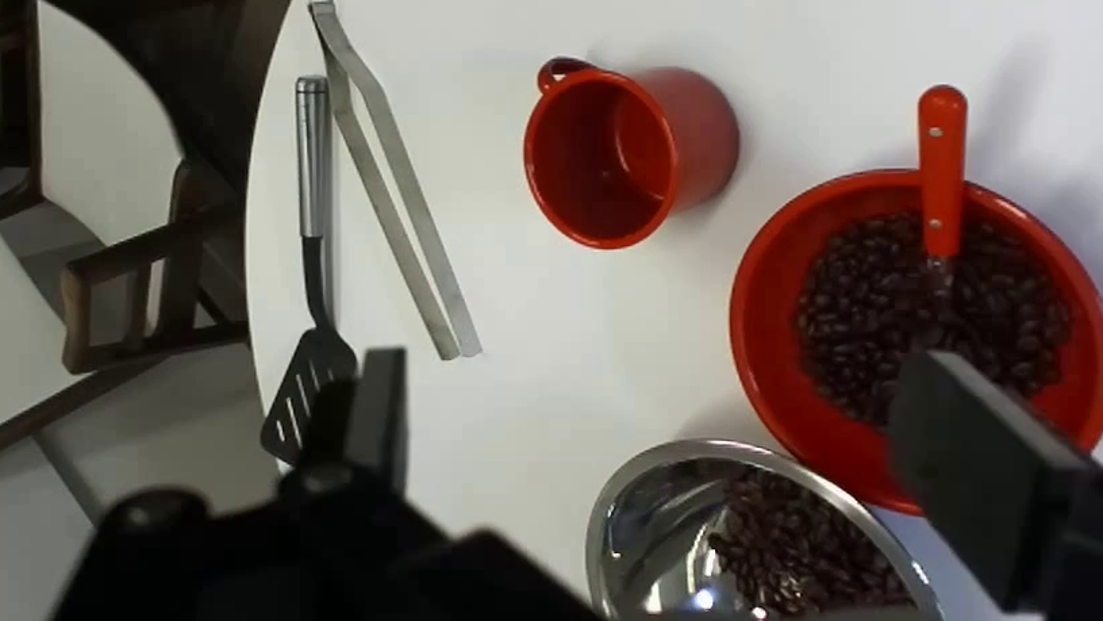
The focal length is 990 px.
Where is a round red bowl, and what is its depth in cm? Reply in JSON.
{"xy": [764, 333], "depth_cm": 53.1}
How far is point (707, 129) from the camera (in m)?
0.51
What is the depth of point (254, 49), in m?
2.14
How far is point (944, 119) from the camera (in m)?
0.40
